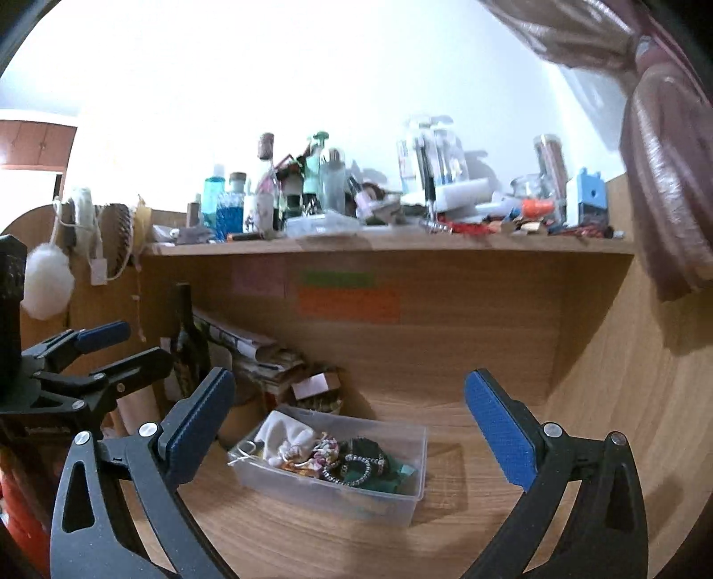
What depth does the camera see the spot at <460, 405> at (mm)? About 470 millimetres from the camera.
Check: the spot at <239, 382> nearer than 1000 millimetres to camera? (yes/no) Yes
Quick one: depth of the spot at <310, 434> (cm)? I'd estimate 34.2 centimetres.
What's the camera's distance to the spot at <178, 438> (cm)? Roughly 6.2 centimetres.
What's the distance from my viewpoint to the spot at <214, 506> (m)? 0.261 metres from the camera.
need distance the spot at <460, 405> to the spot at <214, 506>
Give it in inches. That's roughly 18.2 inches.
